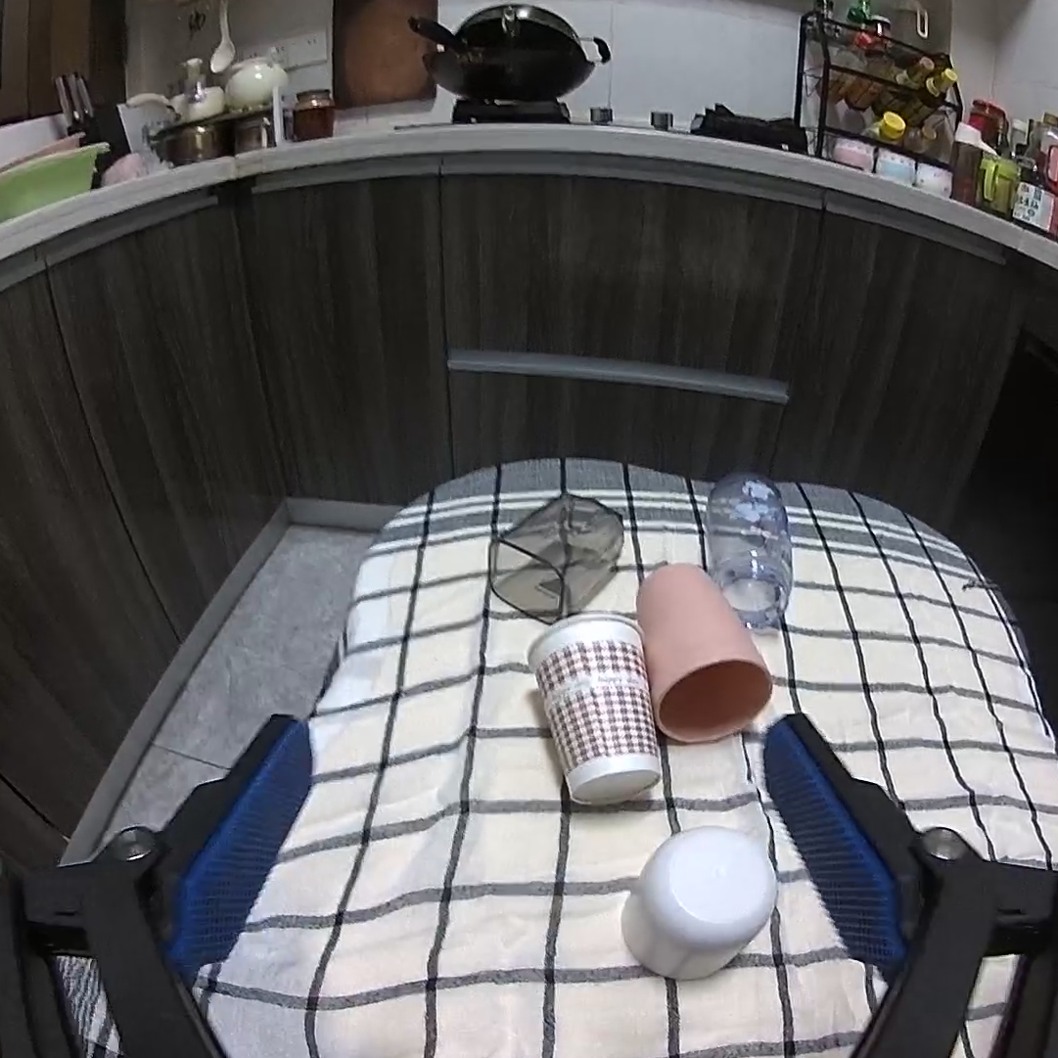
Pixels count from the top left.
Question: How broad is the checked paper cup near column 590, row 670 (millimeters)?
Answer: 58 millimeters

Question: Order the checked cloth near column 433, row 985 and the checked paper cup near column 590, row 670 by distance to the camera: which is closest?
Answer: The checked cloth

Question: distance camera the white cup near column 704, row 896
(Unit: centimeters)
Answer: 21.8 centimeters

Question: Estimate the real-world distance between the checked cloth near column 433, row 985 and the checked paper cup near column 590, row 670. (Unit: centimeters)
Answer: 18.9 centimeters

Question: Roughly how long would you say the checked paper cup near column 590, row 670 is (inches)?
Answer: 4.2 inches

